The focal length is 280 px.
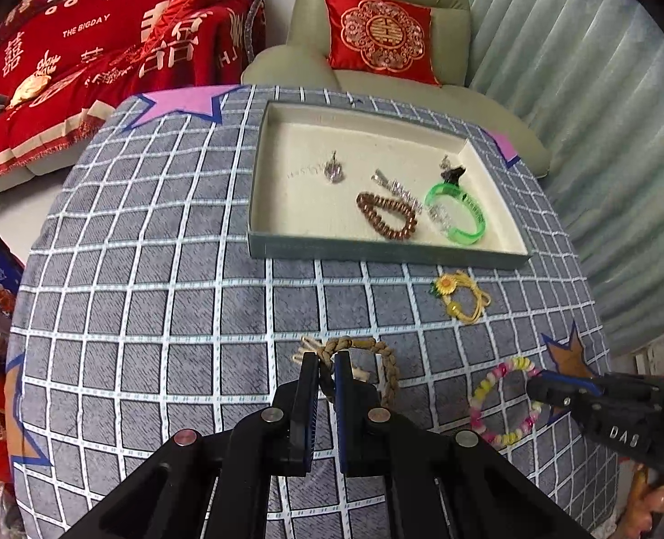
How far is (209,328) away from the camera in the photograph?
0.602 ft

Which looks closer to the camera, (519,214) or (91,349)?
(91,349)

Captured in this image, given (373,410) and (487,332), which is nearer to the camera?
(373,410)

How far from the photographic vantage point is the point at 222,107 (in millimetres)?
326

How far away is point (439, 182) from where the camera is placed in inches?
12.62

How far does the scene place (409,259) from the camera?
0.779 ft

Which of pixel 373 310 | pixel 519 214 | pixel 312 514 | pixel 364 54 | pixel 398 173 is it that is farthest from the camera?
pixel 364 54

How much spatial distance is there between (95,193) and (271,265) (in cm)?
22.4

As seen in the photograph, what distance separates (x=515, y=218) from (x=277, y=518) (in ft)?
1.219

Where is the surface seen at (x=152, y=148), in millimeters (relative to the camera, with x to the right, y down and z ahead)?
(-211, -147, 261)

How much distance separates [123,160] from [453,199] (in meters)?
0.395

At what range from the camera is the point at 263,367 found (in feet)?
0.587

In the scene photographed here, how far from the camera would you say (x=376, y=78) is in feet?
2.419

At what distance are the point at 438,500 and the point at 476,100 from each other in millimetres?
1168

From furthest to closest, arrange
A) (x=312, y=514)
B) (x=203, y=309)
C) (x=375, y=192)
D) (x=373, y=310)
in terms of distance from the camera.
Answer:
(x=375, y=192) > (x=373, y=310) > (x=203, y=309) > (x=312, y=514)

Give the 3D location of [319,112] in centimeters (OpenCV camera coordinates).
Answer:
(-1.5, -19.6, 31.1)

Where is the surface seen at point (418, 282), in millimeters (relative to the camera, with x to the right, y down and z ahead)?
(76, 11, 240)

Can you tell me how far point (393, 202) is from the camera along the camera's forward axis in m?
0.257

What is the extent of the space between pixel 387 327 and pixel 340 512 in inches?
5.72

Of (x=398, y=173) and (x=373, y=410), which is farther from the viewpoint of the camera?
(x=398, y=173)

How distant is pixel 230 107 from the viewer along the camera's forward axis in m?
0.327

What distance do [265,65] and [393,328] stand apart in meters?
0.673

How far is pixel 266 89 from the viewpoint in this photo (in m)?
0.371
